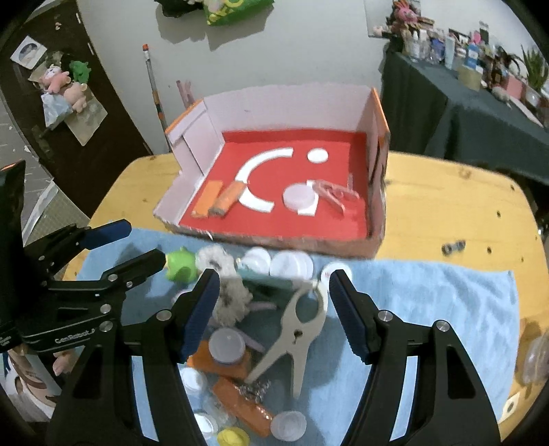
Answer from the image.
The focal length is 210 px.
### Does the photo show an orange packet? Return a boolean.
True

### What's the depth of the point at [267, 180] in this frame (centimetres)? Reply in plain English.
30.4 centimeters.

